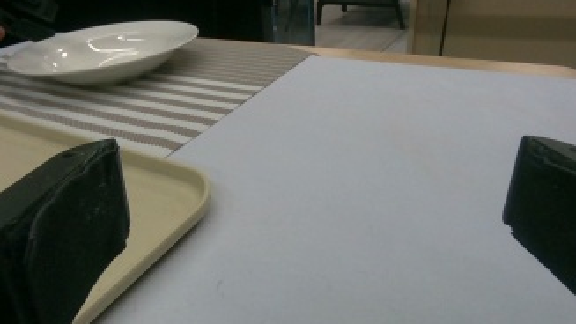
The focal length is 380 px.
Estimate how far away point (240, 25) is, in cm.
158.8
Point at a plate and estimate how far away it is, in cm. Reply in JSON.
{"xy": [104, 48], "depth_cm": 51.6}
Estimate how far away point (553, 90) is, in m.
0.34
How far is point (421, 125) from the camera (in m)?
0.30
